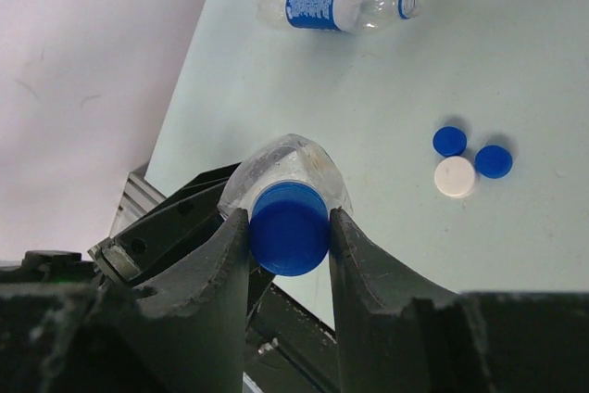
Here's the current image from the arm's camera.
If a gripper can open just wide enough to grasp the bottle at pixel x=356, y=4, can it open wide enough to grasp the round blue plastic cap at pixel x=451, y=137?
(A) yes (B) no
A
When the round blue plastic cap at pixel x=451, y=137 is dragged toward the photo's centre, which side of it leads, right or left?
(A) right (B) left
B
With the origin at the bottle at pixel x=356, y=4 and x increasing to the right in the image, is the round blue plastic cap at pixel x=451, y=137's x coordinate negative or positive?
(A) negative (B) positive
B
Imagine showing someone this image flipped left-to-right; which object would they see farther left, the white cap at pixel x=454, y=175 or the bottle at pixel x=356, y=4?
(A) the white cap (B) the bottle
A
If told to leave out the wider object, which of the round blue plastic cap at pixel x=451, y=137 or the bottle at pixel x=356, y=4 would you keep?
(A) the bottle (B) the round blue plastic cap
B
